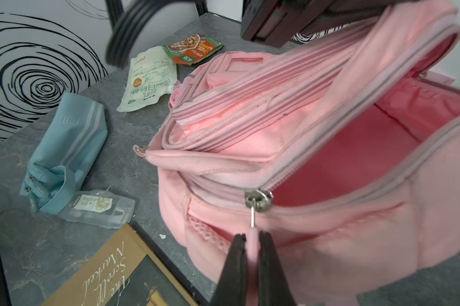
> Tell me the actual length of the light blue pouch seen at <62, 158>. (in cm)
around 23.3 centimeters
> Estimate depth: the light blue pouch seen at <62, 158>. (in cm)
It's roughly 33.5 centimeters from the lens.
